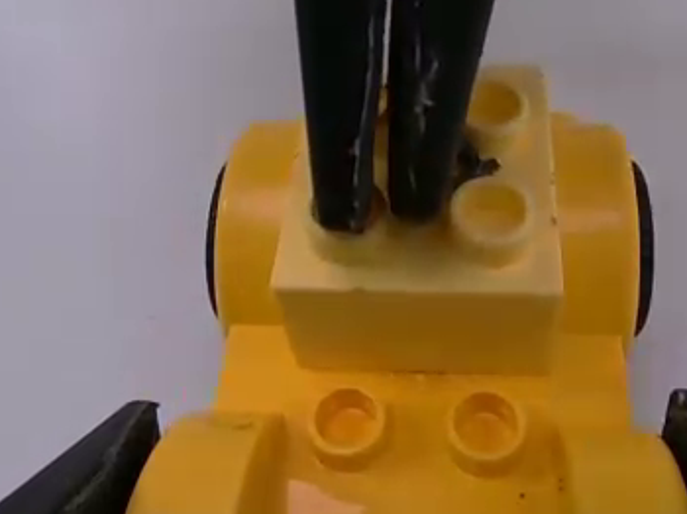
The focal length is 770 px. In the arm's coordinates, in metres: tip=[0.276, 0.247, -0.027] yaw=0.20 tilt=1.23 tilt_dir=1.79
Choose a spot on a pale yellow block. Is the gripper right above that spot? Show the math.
Pale yellow block: pixel (421, 312)
Going straight down, the gripper lands at: (414, 442)
Offset right in the image ≈ 0.001 m
Offset up in the image ≈ 0.006 m
Image right, in the arm's axes = (cos(yaw), sin(yaw)) = (cos(0.20), sin(0.20)) = (0.980, 0.199)
Image up, in the arm's axes = (-sin(yaw), cos(yaw)) = (-0.199, 0.980)
Move = offset right × image right + offset up × image up = 0.001 × (0.980, 0.199) + 0.006 × (-0.199, 0.980) = (0.000, 0.006) m
New position = tip + move = (0.276, 0.247) + (0.000, 0.006) = (0.276, 0.253) m
Length of the move = √(0.000² + 0.006²) = 0.006 m
Lined up (within 0.02 m)? 0.006 < 0.02, so yes
